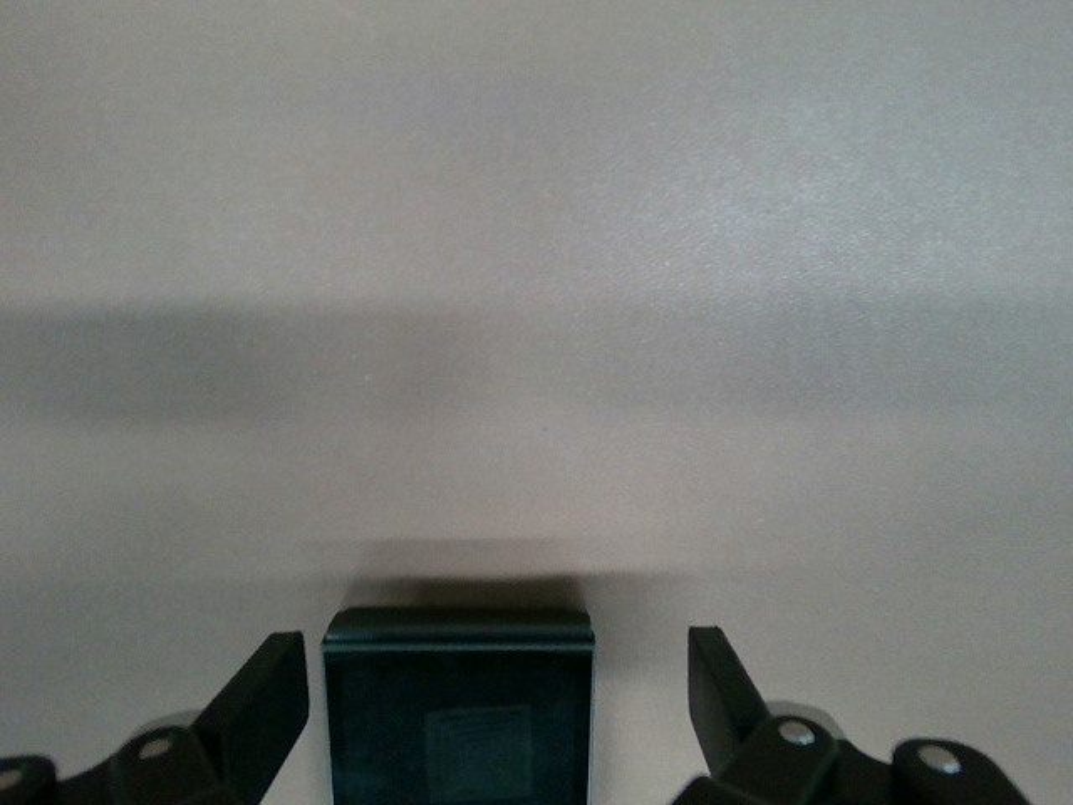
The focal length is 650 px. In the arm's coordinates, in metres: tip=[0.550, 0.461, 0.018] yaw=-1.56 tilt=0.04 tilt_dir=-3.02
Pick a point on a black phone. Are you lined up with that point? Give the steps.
Black phone: at (461, 711)
Where the gripper would land: (498, 636)
Gap right in the picture ≈ -0.010 m
Gap up in the picture ≈ -0.022 m
Picture right, in the arm's axes = (cos(yaw), sin(yaw)) = (cos(-1.56), sin(-1.56)) = (0.011, -1.000)
Picture up, in the arm's axes = (-sin(yaw), cos(yaw)) = (1.000, 0.011)
Move = gap right * picture right + gap up * picture up = -0.010 * (0.011, -1.000) + (-0.022) * (1.000, 0.011) = (-0.022, 0.010) m
Goal = tip + move = (0.550, 0.461) + (-0.022, 0.010) = (0.528, 0.471) m
Distance to move = sqrt((-0.022)^2 + 0.010^2) = 0.024 m
Lined up (within 0.02 m)? 0.024 >= 0.02, so no
